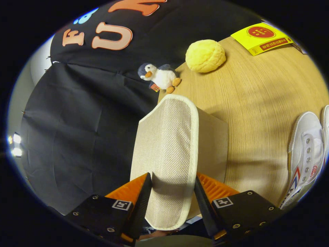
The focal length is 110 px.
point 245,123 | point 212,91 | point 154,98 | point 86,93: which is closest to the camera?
point 245,123

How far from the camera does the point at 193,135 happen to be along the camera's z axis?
133 millimetres

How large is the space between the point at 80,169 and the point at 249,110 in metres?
1.041

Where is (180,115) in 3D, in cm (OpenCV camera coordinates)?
(2.1, -1.2, 14.5)

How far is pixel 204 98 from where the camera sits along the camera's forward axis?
0.368 m

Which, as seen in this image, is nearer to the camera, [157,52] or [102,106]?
[157,52]

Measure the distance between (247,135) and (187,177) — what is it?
0.193 metres

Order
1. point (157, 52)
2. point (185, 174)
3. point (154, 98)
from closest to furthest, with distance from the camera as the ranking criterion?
point (185, 174), point (157, 52), point (154, 98)

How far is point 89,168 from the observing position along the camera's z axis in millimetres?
665

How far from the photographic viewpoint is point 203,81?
1.279 ft

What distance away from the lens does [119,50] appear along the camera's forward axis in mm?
594

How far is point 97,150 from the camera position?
0.743 m

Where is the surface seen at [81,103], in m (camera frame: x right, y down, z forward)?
(-0.684, -0.192, 0.727)

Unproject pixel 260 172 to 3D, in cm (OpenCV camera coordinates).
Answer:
(20.0, 11.5, 14.8)

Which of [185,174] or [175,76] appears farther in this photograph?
[175,76]

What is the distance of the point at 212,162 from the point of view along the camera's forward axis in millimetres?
182

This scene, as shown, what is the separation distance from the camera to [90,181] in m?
0.631

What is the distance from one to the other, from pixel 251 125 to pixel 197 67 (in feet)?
0.898

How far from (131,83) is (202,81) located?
716 mm

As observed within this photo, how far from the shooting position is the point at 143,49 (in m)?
0.591

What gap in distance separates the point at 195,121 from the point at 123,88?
94.1 cm

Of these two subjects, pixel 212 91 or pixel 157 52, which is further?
pixel 157 52

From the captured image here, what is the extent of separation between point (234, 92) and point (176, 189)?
30.6 cm
